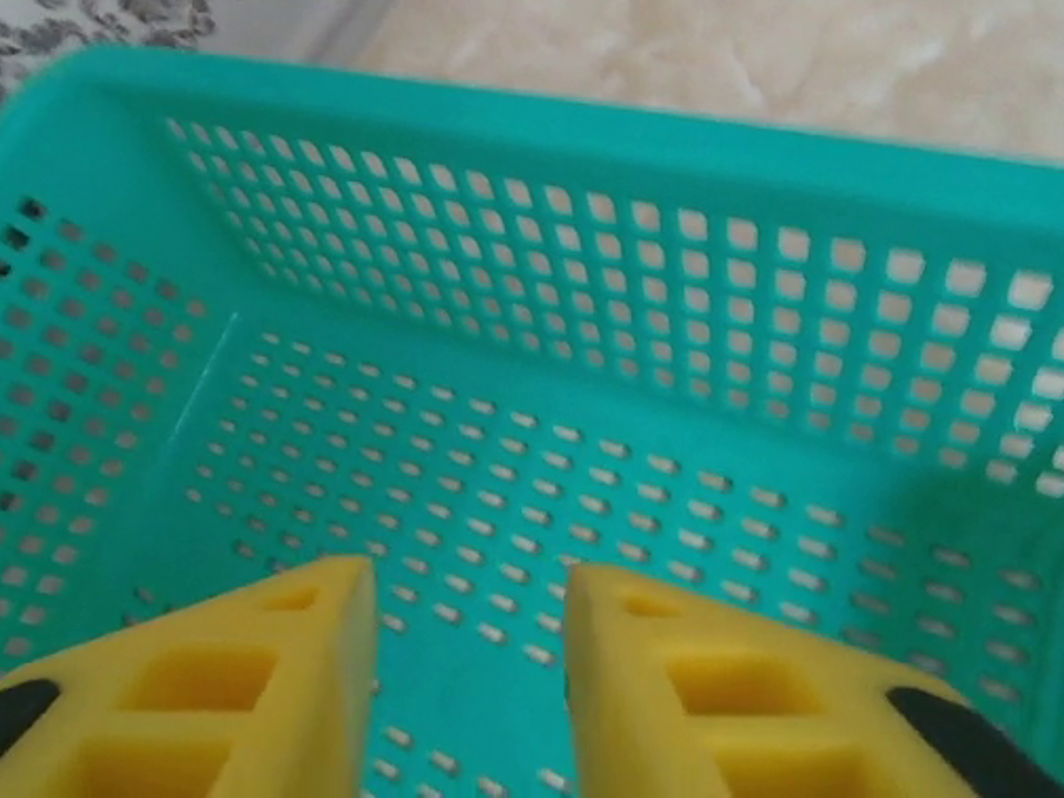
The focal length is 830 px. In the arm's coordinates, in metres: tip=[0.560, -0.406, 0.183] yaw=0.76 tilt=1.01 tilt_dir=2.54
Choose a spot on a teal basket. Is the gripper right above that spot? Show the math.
Teal basket: pixel (233, 321)
Where the gripper would land: (654, 700)
Offset right in the picture ≈ -0.143 m
Offset up in the picture ≈ 0.131 m
Picture right, in the arm's axes = (cos(yaw), sin(yaw)) = (cos(0.76), sin(0.76)) = (0.725, 0.689)
Picture up, in the arm's axes = (-sin(yaw), cos(yaw)) = (-0.689, 0.725)
Move = offset right × picture right + offset up × picture up = -0.143 × (0.725, 0.689) + 0.131 × (-0.689, 0.725) = (-0.194, -0.004) m
New position = tip + move = (0.560, -0.406) + (-0.194, -0.004) = (0.366, -0.410) m
Length of the move = √((-0.194)² + (-0.004)²) = 0.194 m
Lined up (within 0.02 m)? 0.194 ≥ 0.02, so no
